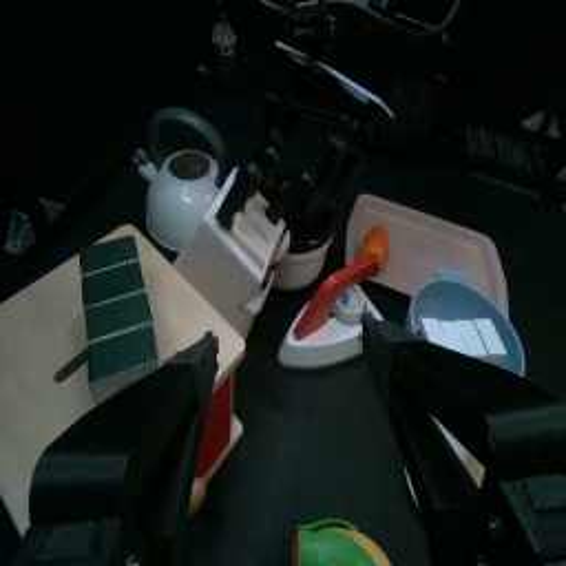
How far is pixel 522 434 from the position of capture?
0.235ft

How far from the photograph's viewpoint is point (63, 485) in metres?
0.07

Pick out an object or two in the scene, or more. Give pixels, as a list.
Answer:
- blue bowl (449, 299)
- knife block (244, 233)

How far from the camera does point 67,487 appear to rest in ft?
0.22
